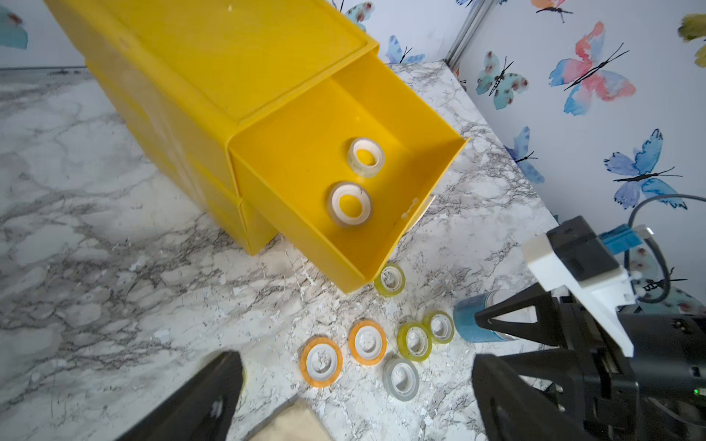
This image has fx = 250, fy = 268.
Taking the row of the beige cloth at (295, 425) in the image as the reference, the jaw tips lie above it.
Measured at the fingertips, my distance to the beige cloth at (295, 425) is 258 millimeters.
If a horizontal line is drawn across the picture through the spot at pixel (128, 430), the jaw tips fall above it.
